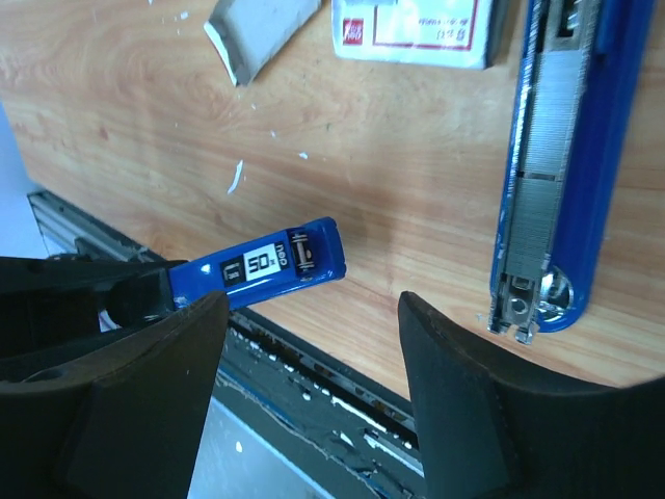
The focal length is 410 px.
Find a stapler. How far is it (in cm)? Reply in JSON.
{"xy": [583, 44], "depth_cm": 10.9}
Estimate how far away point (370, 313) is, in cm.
24.2
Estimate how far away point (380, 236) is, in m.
0.216
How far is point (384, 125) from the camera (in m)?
0.190
